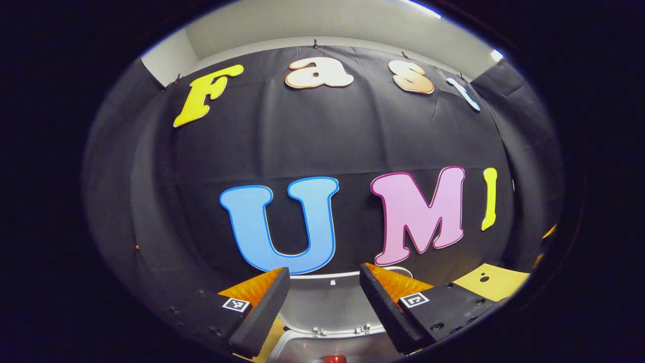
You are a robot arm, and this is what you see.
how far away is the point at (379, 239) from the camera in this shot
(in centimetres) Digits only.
40.7
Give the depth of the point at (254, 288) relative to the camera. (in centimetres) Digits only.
8.8
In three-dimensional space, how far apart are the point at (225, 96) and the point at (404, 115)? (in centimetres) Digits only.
60.5
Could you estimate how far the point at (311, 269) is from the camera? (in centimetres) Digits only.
39.4
